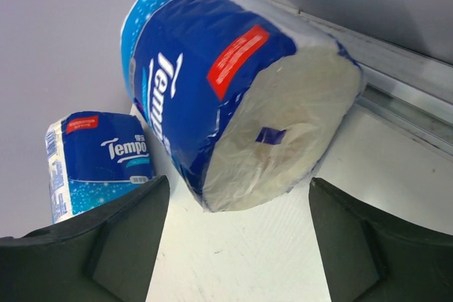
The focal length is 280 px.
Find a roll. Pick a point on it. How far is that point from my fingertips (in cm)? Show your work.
Where the fingertips would meet: at (238, 182), depth ≈ 14.9 cm
Roll: at (245, 84), depth ≈ 10.6 cm
Forward = object depth − fingertip depth = 10.6 − 14.9 = -4.3 cm
Right of the fingertips ≈ 0.3 cm
Down from the fingertips ≈ -4.3 cm
Total distance = √(forward² + right² + down²) = √((-4.3)² + 0.3² + (-4.3)²) = 6.1 cm
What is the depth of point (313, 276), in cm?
19.3
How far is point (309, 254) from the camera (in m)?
0.195
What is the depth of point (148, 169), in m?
0.317
